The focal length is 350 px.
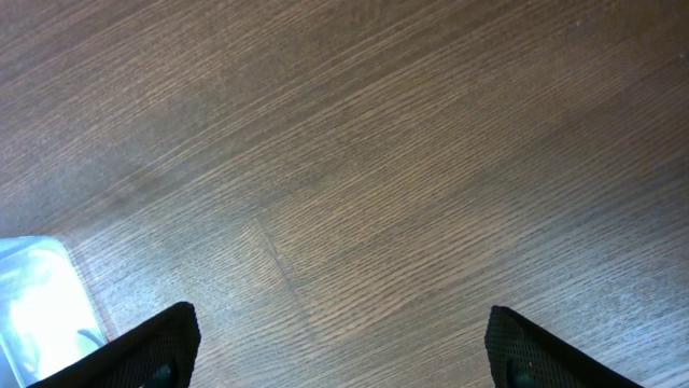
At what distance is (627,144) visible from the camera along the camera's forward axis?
0.724 ft

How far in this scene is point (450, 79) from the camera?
0.230 meters

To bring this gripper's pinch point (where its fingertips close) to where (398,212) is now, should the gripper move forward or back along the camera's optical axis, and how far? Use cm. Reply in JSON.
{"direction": "forward", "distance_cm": 13.8}

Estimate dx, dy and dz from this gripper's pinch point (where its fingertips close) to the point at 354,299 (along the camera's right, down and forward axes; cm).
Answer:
(0.9, 3.7, 14.1)

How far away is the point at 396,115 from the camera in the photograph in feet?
0.763

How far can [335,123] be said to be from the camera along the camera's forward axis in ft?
0.774

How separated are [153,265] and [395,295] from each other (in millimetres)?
171

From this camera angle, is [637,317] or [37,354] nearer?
[637,317]

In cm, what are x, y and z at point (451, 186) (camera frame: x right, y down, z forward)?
(7.3, -0.4, 23.0)

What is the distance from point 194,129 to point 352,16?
5.27 inches

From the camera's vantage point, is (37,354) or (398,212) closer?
(398,212)

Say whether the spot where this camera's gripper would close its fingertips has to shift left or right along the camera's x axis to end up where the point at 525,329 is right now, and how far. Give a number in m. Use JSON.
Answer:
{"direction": "right", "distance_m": 0.041}

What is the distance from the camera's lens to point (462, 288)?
23.0cm

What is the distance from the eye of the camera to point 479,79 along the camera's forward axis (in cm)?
22.8

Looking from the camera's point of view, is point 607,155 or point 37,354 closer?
point 607,155

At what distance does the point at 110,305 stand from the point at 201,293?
2.75 inches

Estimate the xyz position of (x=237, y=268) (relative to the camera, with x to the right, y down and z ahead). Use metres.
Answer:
(-0.072, 0.053, 0.242)

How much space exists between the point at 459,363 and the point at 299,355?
107mm

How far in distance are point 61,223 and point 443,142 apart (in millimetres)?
278

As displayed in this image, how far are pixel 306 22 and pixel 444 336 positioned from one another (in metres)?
0.231

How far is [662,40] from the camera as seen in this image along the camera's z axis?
219 mm

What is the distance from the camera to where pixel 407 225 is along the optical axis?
0.763 feet

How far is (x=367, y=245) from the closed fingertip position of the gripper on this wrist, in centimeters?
14.1

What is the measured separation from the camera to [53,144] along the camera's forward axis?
0.829 feet

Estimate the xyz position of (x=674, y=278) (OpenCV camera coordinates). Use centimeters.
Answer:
(21.1, 5.4, 21.9)
